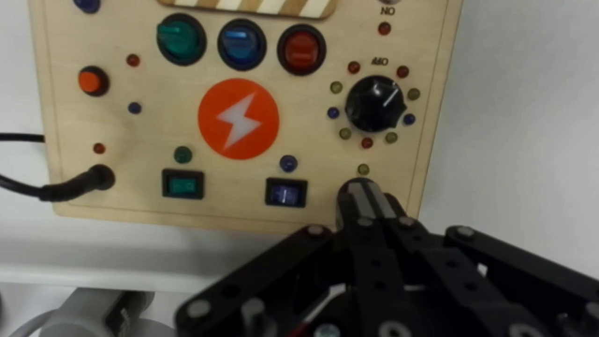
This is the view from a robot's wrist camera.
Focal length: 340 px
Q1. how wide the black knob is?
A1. About 2.6 centimetres, judging by the image.

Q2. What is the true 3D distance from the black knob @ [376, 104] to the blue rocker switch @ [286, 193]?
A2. I'd say 6.2 centimetres.

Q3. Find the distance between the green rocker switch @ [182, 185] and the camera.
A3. I'd estimate 17.4 centimetres.

